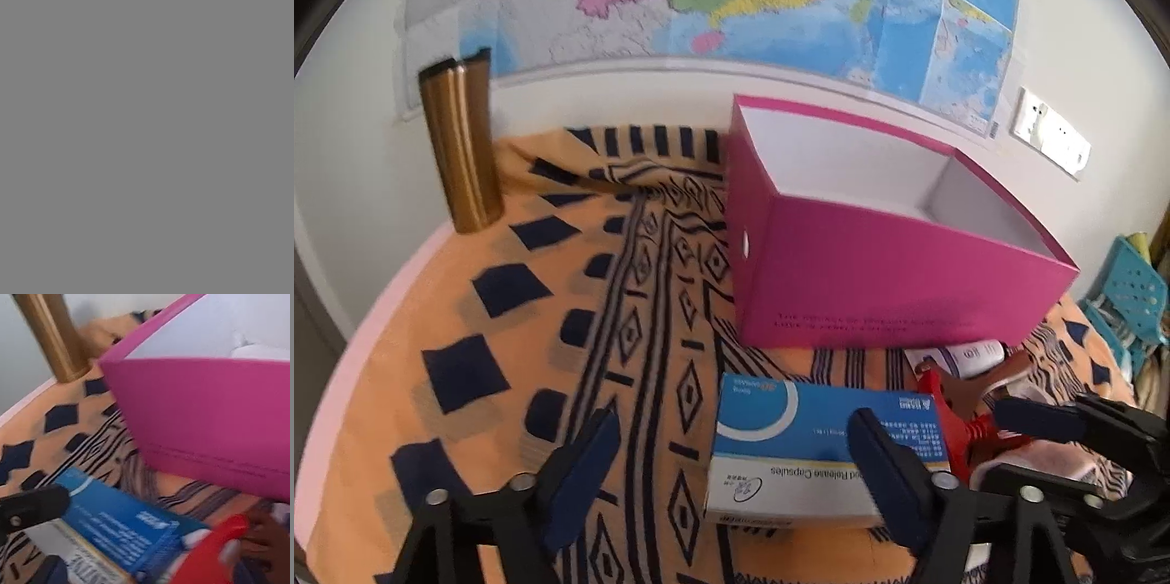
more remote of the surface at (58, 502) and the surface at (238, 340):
the surface at (238, 340)
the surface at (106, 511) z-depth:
179 mm
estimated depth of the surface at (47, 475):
310 mm
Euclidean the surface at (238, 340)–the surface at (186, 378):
252 mm
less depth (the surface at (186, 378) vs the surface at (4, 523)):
the surface at (4, 523)
